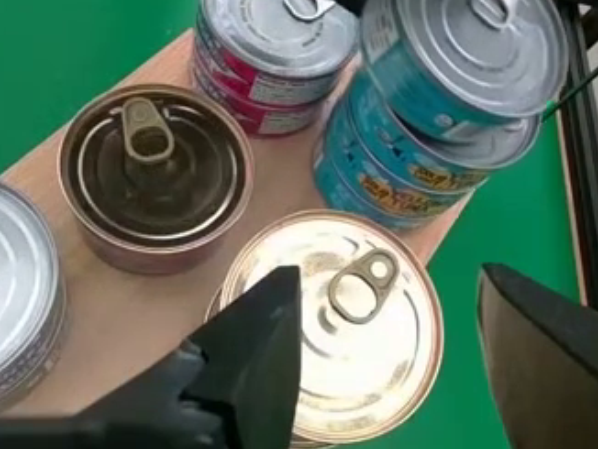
[INFO] the gold-lidded tin at column 153, row 156 width: 81 mm
